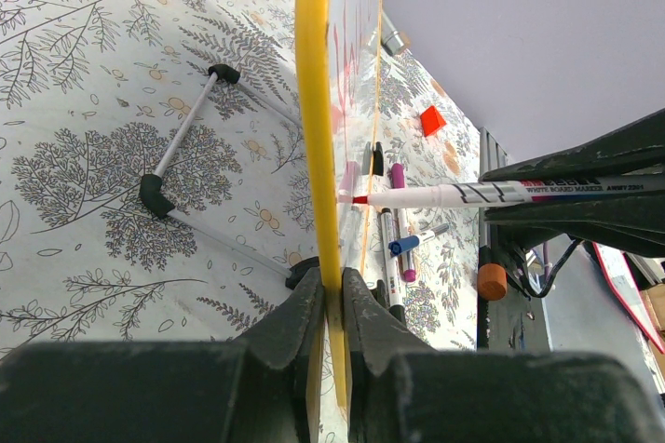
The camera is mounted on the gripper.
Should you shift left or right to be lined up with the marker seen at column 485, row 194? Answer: right
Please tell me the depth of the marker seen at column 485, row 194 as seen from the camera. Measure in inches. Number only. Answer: 6.2
